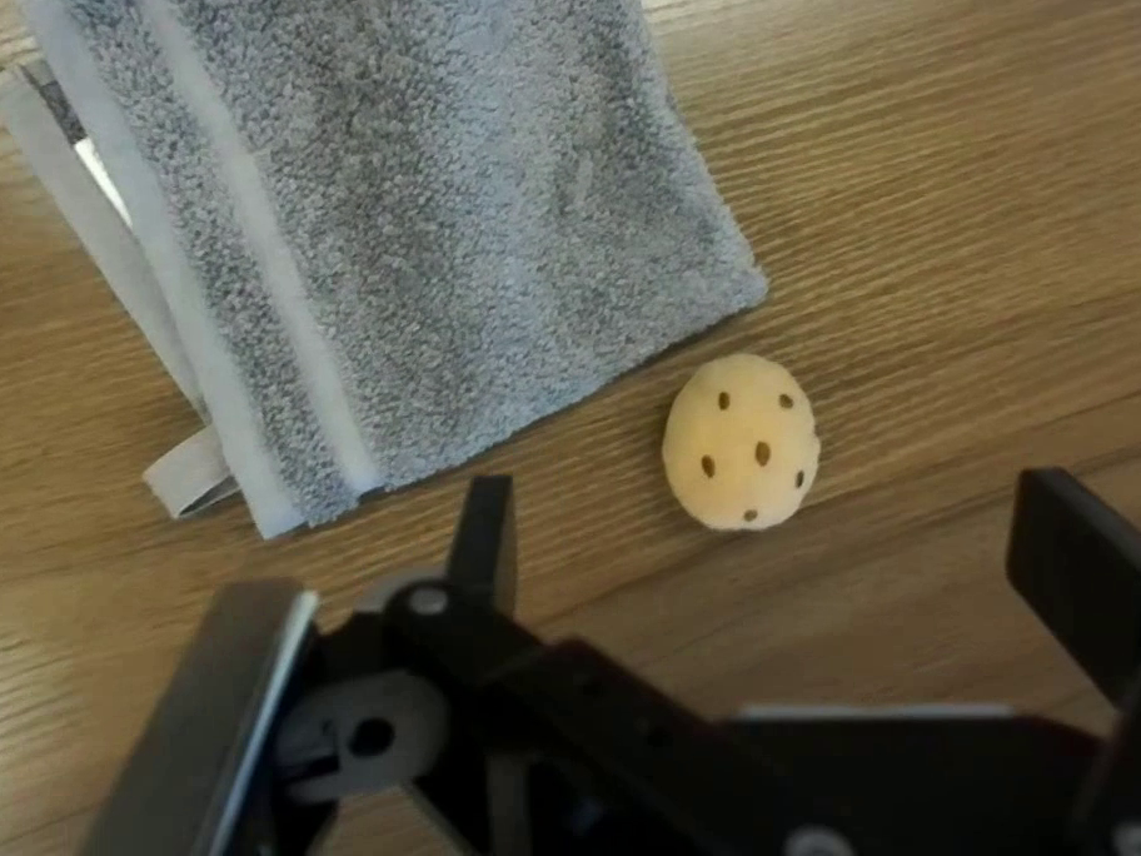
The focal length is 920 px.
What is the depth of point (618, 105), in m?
0.281
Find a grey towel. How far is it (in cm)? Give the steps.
Location: (432, 222)
Edge pixels: (151, 266), (649, 42)
Size in pixels = sqrt((649 - 151)^2 + (266 - 42)^2) = 546 px
Actual size: about 16.2 cm
Distance = focal length * actual size / size in pixels = 920 * 16.2 / 546 = 27.3 cm
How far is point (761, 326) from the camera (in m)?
0.304
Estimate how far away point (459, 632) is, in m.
0.107
